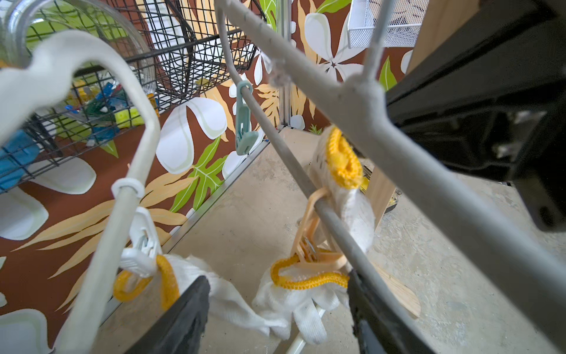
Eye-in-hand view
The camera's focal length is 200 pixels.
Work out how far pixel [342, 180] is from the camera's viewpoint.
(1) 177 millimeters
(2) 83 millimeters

(2)

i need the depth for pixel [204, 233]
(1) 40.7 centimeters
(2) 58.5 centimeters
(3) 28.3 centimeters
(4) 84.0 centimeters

(1)

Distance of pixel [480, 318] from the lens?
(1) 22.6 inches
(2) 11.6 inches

(2)

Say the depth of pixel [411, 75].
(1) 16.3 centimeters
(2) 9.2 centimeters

(2)

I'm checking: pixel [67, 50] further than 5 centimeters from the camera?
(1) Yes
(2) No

(1)

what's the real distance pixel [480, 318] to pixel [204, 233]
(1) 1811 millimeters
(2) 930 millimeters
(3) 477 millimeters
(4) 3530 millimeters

(3)

